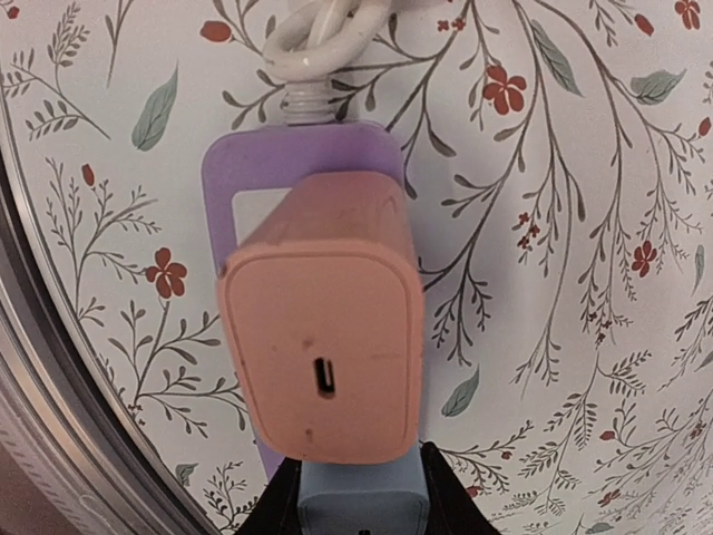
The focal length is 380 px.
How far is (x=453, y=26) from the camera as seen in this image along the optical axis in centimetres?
9.7

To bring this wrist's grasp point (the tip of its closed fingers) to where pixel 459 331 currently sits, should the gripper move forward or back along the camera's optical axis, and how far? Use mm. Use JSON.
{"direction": "forward", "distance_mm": 41}

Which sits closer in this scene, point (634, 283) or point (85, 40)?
point (85, 40)

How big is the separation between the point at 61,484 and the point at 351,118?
0.315 metres

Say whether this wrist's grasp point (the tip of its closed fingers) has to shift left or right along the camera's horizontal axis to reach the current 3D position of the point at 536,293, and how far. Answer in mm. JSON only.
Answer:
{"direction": "right", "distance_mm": 64}

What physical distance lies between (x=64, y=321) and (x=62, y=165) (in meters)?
0.092

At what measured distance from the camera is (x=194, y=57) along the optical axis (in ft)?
0.330

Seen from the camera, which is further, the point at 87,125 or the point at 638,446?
the point at 638,446

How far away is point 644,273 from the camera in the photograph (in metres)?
0.125

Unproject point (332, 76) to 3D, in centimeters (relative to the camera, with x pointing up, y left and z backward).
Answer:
(5.6, 0.8, -10.4)

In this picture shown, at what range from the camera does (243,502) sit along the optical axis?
0.586 ft

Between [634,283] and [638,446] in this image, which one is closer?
[634,283]

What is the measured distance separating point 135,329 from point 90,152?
0.239ft

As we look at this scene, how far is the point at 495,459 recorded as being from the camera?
162 millimetres

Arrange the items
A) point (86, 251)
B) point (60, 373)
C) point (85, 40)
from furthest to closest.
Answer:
point (60, 373)
point (86, 251)
point (85, 40)

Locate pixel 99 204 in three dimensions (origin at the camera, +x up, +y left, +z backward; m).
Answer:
(0.023, 0.096, -0.118)

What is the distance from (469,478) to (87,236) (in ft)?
0.678

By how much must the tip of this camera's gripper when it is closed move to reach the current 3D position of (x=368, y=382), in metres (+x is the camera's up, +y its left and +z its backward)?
(0.036, 0.000, 0.041)

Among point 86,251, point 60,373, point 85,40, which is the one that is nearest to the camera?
point 85,40

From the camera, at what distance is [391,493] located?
6.5 centimetres

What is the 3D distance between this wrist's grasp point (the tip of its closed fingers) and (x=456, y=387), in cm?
6.4

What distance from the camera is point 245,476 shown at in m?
0.169

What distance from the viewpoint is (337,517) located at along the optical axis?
0.222 ft

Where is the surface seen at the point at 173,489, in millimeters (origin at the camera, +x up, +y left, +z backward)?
(-145, 119, -196)

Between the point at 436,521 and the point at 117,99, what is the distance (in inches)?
6.02

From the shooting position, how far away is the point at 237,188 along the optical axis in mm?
86

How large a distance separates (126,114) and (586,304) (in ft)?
0.601
